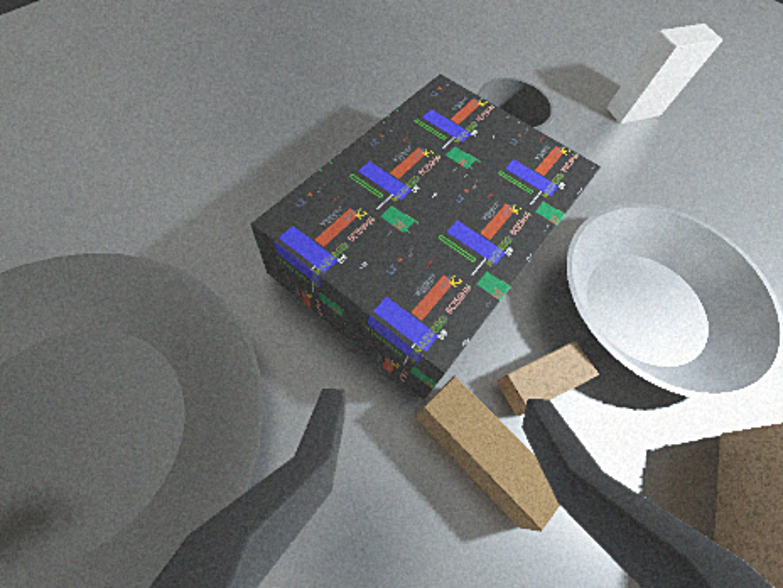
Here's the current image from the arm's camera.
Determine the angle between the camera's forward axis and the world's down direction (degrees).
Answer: About 28 degrees.
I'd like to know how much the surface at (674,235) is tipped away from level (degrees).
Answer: About 47 degrees.
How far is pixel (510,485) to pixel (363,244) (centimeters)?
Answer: About 15.1 centimeters.
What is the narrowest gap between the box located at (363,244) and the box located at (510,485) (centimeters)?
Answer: About 0.3 centimeters.
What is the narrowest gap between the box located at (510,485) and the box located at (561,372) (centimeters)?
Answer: About 2.1 centimeters.
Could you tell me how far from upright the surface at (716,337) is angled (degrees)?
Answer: About 45 degrees.
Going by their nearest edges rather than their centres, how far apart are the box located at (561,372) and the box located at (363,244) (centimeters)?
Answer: About 3.0 centimeters.
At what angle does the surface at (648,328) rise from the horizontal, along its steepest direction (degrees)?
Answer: About 0 degrees.
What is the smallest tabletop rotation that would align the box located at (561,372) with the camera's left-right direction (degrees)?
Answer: About 26 degrees.
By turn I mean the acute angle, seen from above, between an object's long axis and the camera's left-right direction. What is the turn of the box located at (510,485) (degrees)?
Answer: About 46 degrees.
